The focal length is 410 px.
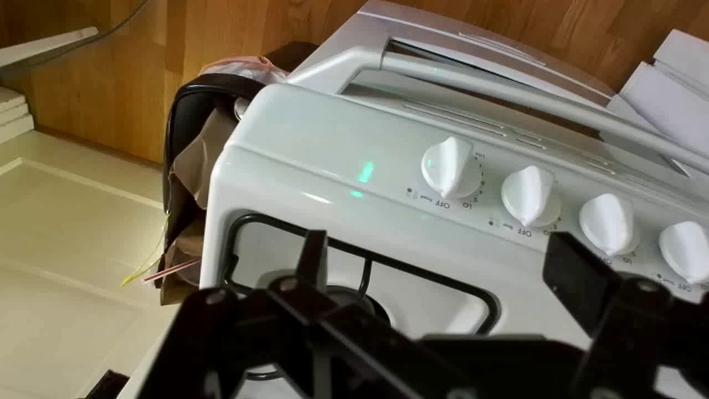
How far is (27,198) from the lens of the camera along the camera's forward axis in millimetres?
1686

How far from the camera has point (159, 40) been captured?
4.843 feet

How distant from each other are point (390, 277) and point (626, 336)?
26.0 cm

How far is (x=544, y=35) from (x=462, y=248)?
990mm

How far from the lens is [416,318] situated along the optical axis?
1.212 feet

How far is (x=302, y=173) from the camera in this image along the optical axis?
313mm

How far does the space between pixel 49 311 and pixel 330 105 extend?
156.6 cm

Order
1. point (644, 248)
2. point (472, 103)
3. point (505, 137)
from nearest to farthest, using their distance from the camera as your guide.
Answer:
point (644, 248) → point (505, 137) → point (472, 103)

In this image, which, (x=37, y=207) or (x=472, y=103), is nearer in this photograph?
(x=472, y=103)

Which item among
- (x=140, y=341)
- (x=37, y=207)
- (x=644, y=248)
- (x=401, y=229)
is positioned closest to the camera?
(x=401, y=229)

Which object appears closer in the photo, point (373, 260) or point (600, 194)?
point (373, 260)

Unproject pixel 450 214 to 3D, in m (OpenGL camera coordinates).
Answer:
(0.073, -0.011, -0.321)

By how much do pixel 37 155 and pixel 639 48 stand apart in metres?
2.298

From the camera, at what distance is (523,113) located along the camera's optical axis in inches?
18.84

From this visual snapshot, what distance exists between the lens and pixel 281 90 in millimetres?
366

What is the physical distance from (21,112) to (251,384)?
2012mm

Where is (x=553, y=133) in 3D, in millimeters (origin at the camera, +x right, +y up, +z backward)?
(224, 77, -463)

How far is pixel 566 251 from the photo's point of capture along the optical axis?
14.2 centimetres

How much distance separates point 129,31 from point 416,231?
1.598 m

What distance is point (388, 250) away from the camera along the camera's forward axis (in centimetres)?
31.1

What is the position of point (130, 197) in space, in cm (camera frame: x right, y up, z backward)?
(-101.7, 1.4, -182.6)

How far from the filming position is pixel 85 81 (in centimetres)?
164.0

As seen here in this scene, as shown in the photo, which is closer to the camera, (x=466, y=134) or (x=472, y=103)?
(x=466, y=134)
